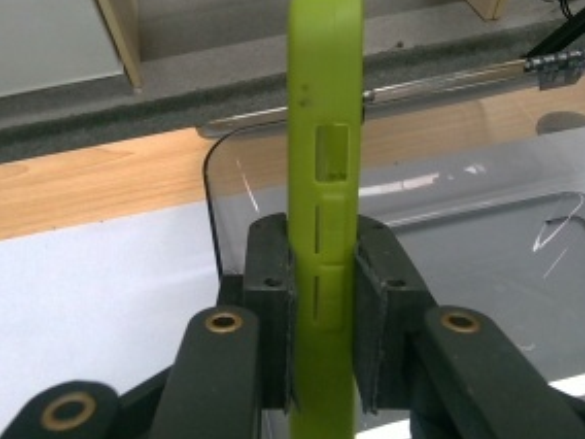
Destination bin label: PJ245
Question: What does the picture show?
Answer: A black robot gripper holds a long green object upright in front of a clear plastic container on a table.

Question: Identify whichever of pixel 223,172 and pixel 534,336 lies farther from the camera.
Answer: pixel 534,336

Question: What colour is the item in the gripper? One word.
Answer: Green

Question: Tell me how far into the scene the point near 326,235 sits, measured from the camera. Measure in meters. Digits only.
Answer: 0.092

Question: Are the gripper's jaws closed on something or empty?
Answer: The jaws are closed on a green object.

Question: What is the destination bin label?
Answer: The destination bin label is PJ245.

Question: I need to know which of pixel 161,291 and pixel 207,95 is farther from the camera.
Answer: pixel 207,95

